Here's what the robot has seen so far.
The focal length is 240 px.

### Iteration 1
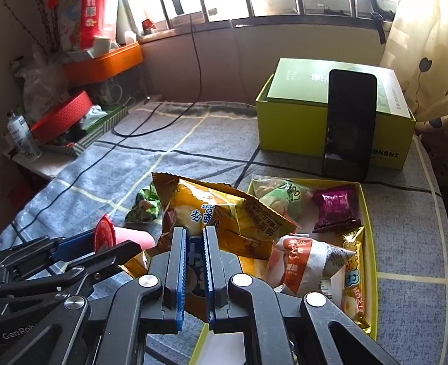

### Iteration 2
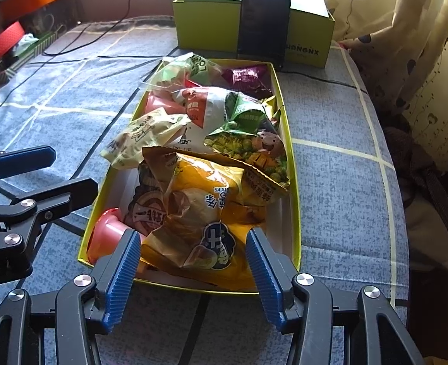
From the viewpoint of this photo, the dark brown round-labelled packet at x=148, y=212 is 18 cm away.
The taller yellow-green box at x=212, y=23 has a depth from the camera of 34 cm.
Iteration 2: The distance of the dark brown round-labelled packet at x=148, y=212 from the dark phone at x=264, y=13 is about 33 cm.
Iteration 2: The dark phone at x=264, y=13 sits 29 cm from the camera.
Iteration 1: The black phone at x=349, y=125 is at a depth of 31 cm.
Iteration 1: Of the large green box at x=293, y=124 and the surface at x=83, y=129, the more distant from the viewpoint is the surface at x=83, y=129.
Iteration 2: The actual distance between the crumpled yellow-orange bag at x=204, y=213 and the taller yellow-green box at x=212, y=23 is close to 35 cm.
